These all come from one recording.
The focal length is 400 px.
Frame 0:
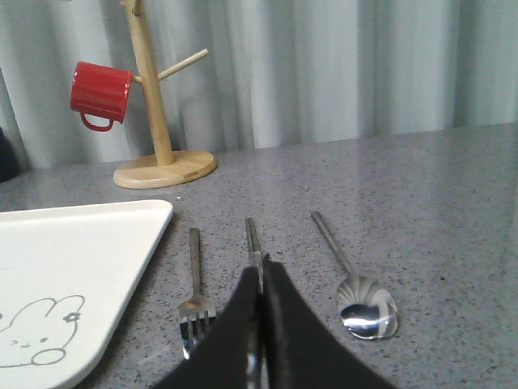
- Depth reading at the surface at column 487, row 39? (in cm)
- 62.0 cm.
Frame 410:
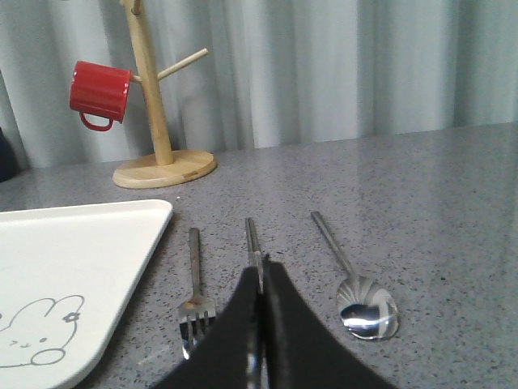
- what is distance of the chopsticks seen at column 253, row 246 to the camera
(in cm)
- 35.4 cm.
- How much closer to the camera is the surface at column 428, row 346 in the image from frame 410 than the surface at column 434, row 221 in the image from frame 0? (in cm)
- 14.0 cm.
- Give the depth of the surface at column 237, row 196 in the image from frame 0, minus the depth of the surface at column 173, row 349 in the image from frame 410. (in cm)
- 22.7 cm.
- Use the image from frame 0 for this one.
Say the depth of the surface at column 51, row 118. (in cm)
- 67.7 cm.
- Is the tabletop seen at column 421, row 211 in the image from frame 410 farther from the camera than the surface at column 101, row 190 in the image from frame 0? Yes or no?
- No.
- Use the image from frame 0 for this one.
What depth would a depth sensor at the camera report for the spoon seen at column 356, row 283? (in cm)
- 28.9 cm.
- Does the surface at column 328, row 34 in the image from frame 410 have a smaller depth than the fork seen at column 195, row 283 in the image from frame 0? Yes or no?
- No.
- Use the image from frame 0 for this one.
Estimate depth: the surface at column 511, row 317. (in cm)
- 24.5 cm.
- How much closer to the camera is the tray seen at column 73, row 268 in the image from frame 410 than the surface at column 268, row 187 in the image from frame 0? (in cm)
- 14.4 cm.
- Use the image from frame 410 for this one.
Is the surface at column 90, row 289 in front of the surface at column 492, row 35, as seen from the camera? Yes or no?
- Yes.
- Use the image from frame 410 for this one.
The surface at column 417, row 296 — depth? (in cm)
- 27.3 cm.
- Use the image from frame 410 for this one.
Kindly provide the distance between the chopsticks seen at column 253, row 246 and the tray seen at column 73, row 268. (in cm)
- 15.7 cm.
